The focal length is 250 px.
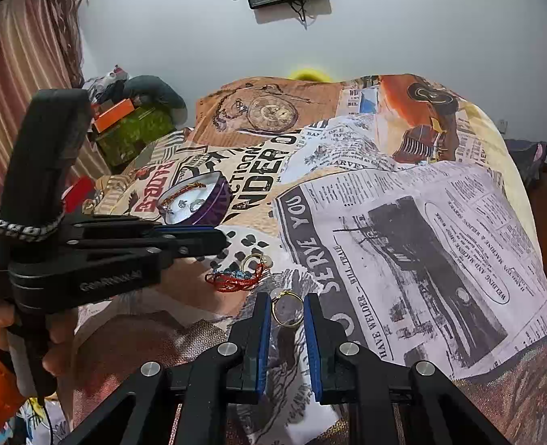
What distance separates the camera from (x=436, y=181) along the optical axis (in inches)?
9.62

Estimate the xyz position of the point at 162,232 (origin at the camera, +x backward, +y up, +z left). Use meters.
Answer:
(-0.160, -0.006, 0.076)

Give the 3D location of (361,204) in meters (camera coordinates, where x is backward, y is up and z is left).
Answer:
(-0.239, 0.019, -0.088)

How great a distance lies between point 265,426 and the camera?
0.295 ft

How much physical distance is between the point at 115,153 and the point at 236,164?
63.49 inches

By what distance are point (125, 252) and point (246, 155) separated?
295mm

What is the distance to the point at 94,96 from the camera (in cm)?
124.6

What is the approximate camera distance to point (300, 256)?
7.38 inches

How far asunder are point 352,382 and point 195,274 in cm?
16.0

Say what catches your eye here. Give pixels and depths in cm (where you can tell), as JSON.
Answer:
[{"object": "red cord bracelet", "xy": [234, 280]}, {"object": "newspaper-print bedspread", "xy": [432, 215], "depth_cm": 21.4}, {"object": "gold ring", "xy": [287, 310]}]

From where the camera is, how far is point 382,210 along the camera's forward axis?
0.748 feet

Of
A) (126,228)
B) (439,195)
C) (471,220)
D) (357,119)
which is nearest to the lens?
(126,228)

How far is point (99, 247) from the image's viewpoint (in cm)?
10.9

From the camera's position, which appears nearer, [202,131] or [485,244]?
[485,244]

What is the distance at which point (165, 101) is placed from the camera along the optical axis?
1.488 metres

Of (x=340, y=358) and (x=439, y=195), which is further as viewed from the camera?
(x=439, y=195)

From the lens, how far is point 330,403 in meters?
0.063

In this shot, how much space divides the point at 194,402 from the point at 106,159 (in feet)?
6.636
